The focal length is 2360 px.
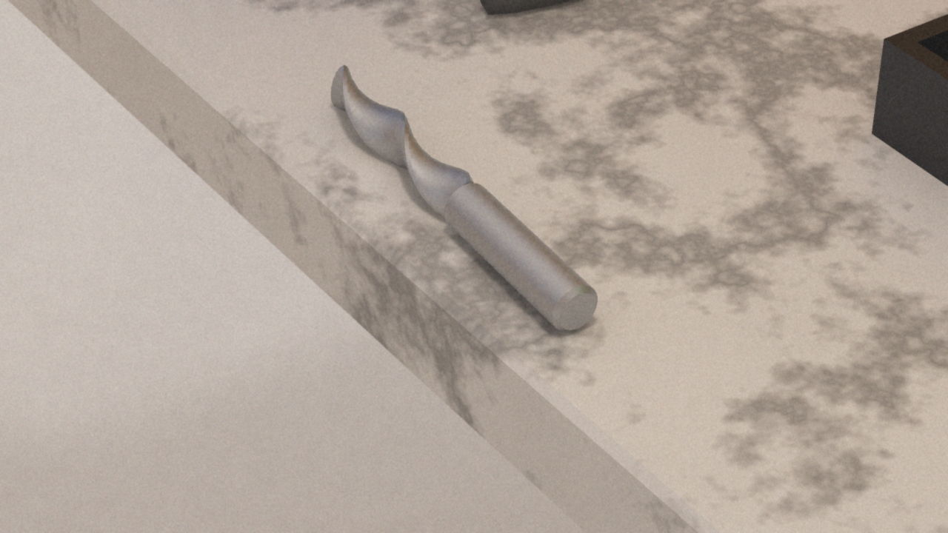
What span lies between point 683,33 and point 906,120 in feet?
0.232

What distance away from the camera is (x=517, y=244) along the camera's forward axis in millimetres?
496

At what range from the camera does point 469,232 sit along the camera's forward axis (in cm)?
50.7

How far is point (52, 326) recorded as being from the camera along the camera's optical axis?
62.48 inches

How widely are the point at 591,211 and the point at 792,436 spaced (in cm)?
8.4

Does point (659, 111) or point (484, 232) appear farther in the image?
point (659, 111)

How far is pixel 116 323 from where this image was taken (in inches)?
62.60

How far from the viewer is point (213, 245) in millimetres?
1661

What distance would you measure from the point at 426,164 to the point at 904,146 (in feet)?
0.363

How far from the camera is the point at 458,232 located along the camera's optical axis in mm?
512

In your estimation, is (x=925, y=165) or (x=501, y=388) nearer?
(x=501, y=388)

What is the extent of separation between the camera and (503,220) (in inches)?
19.78

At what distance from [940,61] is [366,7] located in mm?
149

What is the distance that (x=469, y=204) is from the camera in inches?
20.01

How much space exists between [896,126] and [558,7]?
99mm

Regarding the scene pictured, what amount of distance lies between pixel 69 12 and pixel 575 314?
0.642ft

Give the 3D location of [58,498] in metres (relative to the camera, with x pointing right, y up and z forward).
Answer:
(-0.255, -0.143, 1.451)

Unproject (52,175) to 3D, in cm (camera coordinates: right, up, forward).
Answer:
(-30.8, 6.6, 172.8)

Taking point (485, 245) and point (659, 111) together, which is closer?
point (485, 245)

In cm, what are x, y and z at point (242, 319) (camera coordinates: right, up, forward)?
(-15.6, -3.6, 159.4)

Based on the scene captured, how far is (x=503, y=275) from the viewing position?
49.9cm
